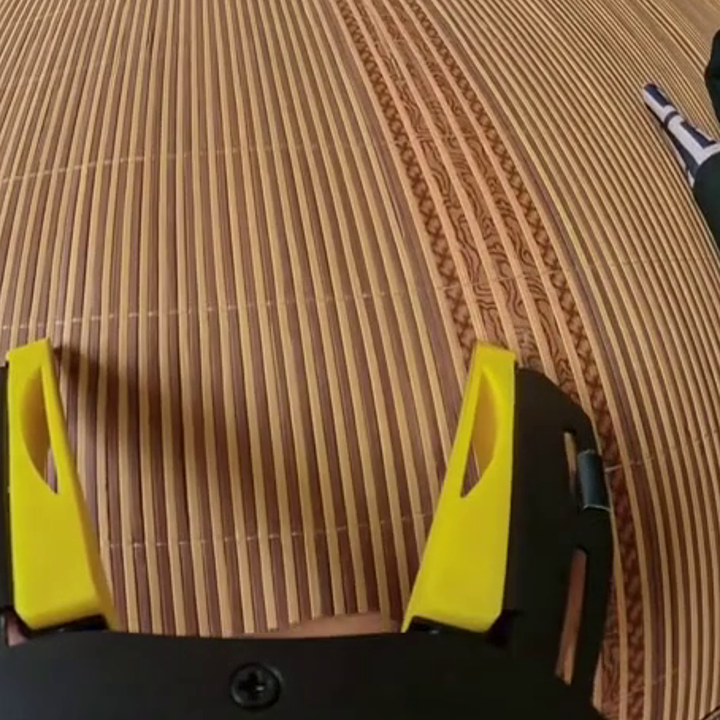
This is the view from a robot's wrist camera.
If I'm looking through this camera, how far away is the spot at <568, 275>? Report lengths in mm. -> ~160 millimeters.
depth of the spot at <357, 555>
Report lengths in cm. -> ~11.6 centimeters.
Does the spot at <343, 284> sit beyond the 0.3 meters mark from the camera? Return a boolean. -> False
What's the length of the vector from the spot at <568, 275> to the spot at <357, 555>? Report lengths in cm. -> ~12.3 centimeters.
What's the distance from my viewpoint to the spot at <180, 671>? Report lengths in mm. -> ~43 millimeters.
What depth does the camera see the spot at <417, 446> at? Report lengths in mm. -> ~129 millimeters.
